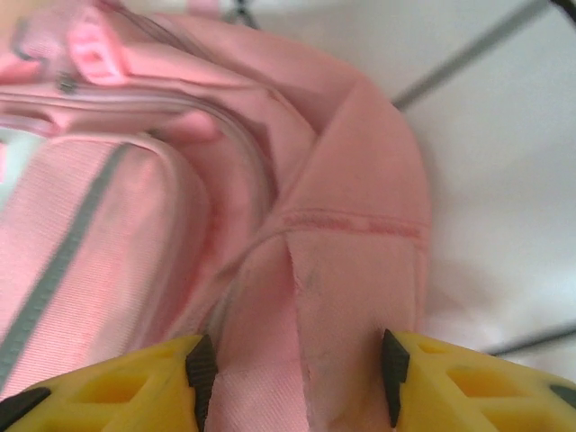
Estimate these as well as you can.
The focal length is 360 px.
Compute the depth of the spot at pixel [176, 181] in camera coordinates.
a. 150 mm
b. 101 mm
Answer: a. 150 mm
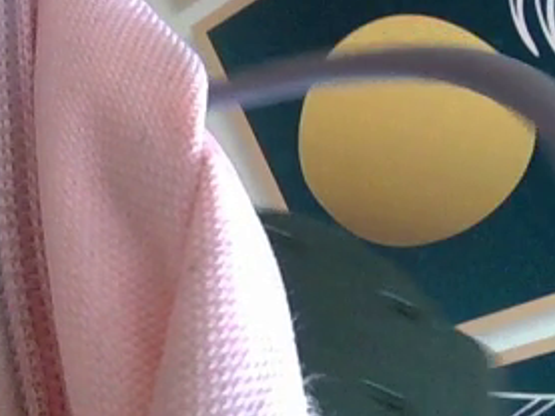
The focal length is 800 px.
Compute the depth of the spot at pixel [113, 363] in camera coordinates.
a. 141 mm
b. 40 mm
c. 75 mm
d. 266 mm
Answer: c. 75 mm
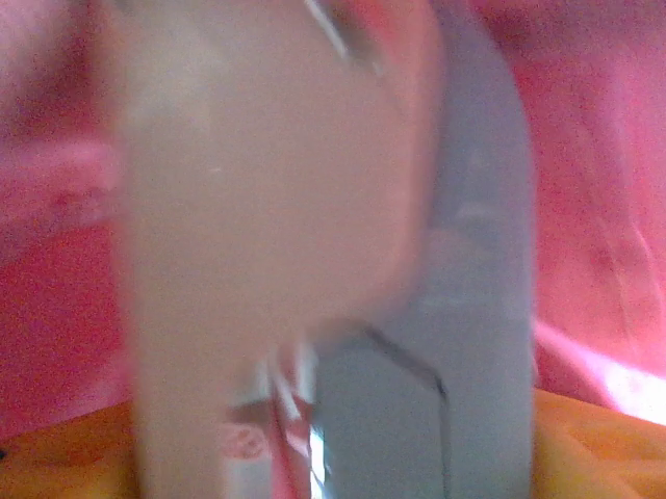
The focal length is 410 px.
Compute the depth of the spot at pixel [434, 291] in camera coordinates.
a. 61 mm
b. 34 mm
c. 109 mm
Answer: a. 61 mm
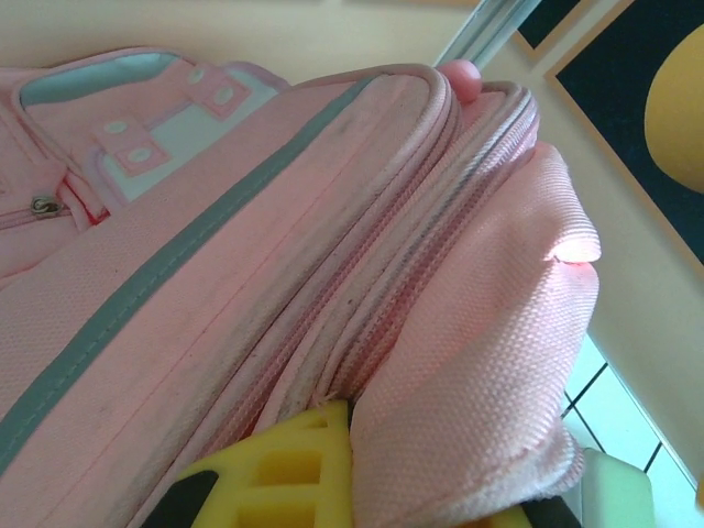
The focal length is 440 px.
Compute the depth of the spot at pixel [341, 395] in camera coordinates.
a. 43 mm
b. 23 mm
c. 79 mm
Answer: c. 79 mm
